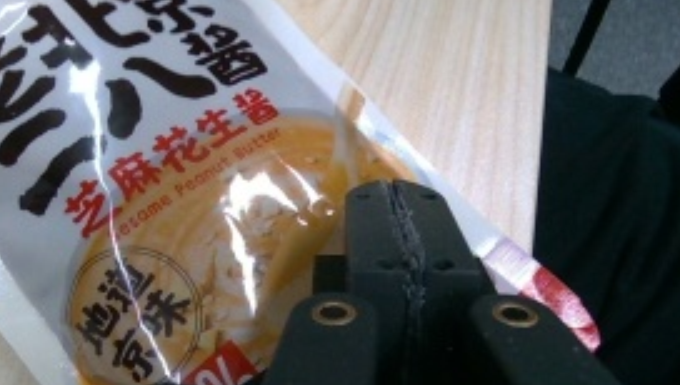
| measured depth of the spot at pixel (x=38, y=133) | 0.099 meters |
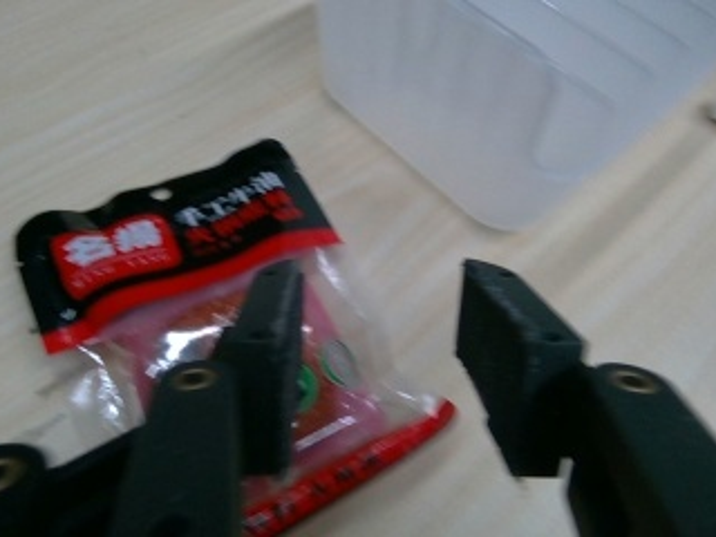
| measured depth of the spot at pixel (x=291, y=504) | 0.145 meters |
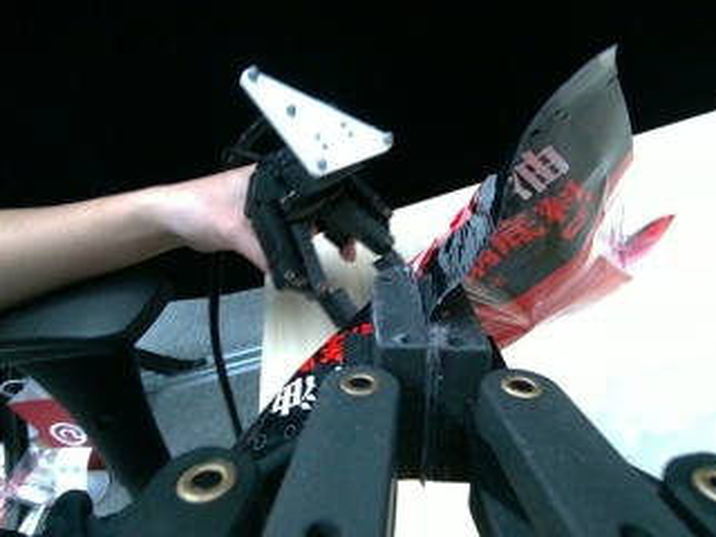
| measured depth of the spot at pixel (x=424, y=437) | 0.082 meters |
